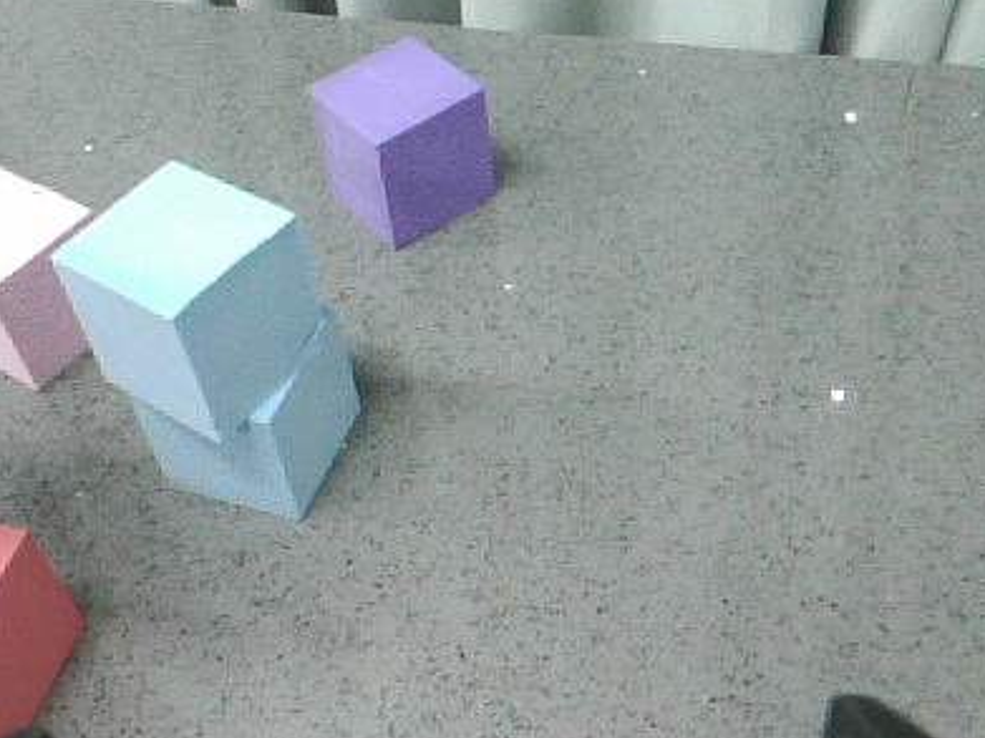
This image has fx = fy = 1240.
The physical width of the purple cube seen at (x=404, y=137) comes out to 0.08 m.
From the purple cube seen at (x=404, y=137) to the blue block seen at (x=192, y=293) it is 0.18 m.
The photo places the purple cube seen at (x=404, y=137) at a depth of 0.54 m.
